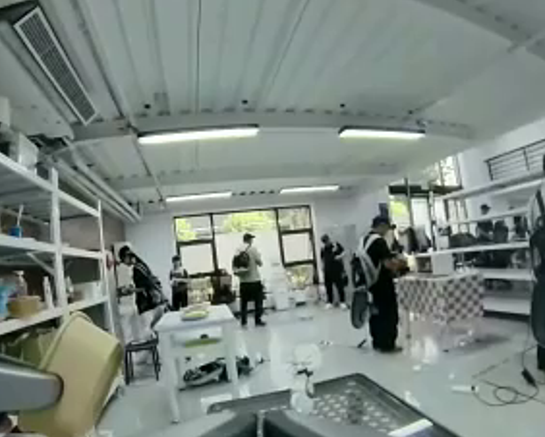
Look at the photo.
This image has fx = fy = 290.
hey which is further back, the container @ (78, 374) or point (304, 35)
Answer: point (304, 35)
Estimate depth: the table @ (358, 399). Measure in m. No need to be exact.
Answer: 0.9 metres
In terms of distance to the camera, which is greater: point (230, 292) or point (236, 33)?
Answer: point (230, 292)
